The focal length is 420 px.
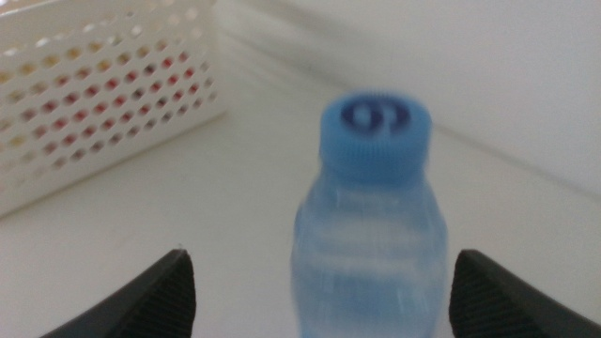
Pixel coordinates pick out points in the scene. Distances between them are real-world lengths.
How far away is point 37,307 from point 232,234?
0.128 m

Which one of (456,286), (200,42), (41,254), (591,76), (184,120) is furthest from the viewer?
(184,120)

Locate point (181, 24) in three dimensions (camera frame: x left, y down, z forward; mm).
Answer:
(89, -115, 336)

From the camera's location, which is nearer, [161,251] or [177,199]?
[161,251]

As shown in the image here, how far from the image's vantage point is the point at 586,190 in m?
0.301

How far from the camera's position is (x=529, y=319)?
8.2 cm

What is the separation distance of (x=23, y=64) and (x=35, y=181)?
0.095 m

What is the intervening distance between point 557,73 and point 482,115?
0.063m

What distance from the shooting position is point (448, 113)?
13.78 inches

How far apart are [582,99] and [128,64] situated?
0.316m

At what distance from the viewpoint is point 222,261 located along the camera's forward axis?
0.933 feet

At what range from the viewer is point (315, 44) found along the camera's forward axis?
41.9 centimetres

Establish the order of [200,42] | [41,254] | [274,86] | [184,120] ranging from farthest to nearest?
[274,86] → [184,120] → [200,42] → [41,254]

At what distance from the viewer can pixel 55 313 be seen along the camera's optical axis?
26.2cm

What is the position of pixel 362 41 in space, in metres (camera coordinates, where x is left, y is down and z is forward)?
(-0.060, -0.114, 0.376)

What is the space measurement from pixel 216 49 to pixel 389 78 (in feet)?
0.507

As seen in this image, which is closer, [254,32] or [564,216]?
[564,216]

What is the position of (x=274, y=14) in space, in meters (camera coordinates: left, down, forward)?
(0.020, -0.162, 0.439)

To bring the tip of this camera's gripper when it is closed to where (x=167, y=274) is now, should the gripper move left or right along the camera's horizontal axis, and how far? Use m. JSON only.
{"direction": "left", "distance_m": 0.037}

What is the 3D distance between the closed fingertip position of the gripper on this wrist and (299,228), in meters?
0.184

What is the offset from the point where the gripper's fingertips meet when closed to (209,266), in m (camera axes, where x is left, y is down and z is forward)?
(0.063, 0.031, 0.163)

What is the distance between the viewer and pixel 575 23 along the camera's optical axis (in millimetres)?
250

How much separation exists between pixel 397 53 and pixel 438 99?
0.167ft

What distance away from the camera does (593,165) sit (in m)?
0.288

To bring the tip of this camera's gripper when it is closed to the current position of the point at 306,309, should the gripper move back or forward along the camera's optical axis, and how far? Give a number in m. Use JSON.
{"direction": "forward", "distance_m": 0.136}

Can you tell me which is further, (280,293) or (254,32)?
(254,32)

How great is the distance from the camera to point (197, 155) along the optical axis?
0.373 metres
